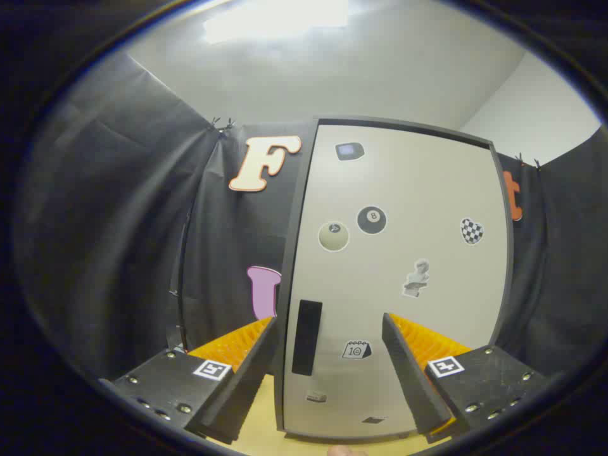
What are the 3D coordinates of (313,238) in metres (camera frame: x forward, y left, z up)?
(0.289, -0.013, -0.017)

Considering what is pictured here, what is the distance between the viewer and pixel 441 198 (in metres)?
0.263

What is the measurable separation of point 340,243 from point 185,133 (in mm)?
899

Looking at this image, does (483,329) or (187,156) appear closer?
(483,329)

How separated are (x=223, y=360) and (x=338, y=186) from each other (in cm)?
28.3

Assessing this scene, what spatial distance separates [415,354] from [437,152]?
1.154 feet

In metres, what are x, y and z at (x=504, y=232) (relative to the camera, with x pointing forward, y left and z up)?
(0.221, -0.325, -0.004)

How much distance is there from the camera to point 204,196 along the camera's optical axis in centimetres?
82.2

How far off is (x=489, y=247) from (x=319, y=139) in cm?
35.2

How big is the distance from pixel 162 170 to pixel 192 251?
0.396m

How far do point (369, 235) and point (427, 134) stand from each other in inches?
9.97

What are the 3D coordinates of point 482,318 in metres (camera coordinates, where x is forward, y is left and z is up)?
(0.198, -0.267, -0.160)

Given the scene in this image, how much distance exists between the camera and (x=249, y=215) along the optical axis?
0.774m

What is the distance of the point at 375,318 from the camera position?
0.241 metres

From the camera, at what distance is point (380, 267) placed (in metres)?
0.258

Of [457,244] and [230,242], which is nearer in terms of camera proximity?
[457,244]

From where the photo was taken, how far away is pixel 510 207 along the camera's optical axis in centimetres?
22.5

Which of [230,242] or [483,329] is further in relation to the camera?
[230,242]

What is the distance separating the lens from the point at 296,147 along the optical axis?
82.4 centimetres

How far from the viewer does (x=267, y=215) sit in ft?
2.493

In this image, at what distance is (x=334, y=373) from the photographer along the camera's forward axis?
22.8 centimetres
